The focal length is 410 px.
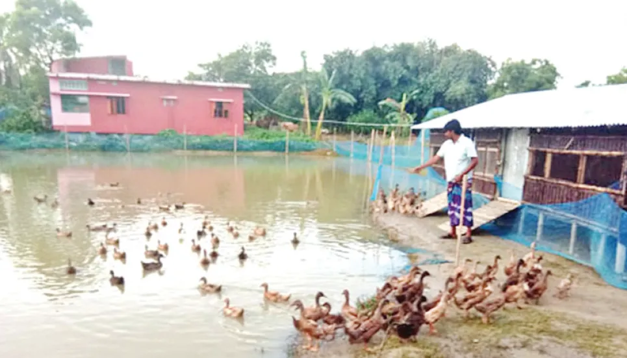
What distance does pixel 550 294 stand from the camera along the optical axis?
6711 millimetres

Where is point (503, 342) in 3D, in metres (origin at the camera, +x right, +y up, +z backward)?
(2.35, -2.02, -5.11)

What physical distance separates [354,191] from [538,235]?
33.8 feet

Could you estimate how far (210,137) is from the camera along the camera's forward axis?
34656mm

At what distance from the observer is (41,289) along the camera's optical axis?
7.53m

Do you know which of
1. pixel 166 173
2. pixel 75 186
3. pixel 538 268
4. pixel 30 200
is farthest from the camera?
pixel 166 173

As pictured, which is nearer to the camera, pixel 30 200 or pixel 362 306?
pixel 362 306

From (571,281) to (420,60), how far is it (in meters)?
38.2

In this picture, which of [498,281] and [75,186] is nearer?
[498,281]

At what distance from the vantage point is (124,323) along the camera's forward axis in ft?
21.1

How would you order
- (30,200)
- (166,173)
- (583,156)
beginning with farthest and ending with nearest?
(166,173) → (30,200) → (583,156)

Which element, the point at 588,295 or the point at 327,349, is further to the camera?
the point at 588,295

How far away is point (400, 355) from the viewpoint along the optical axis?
4.92 m

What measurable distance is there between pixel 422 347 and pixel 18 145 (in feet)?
117

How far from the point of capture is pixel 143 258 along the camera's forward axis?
9469 millimetres

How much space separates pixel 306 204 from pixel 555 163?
27.8ft

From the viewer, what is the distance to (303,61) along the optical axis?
1473 inches

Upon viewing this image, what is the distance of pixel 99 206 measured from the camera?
1472cm

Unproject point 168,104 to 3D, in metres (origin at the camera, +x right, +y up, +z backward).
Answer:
(-12.91, 6.66, -36.81)

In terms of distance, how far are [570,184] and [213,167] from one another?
21.5m

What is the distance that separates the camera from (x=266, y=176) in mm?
23625

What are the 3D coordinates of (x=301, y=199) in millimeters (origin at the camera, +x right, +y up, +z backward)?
(-489, -869, -17266)

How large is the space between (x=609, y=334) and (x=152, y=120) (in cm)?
3675
